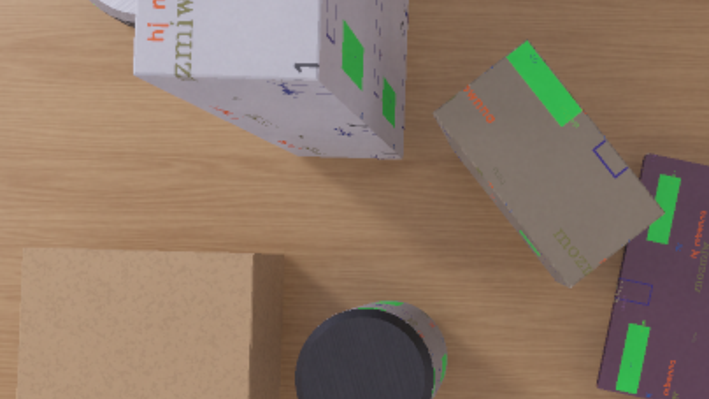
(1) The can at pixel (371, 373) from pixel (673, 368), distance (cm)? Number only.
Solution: 19.0
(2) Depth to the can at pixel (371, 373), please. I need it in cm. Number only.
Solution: 55.7
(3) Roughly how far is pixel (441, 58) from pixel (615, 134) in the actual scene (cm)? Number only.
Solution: 11.0
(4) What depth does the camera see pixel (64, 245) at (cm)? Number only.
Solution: 70.6
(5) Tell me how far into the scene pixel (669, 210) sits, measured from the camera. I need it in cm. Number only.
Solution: 64.6
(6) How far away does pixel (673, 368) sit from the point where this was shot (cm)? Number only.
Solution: 64.1
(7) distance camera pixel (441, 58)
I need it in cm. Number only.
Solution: 68.3
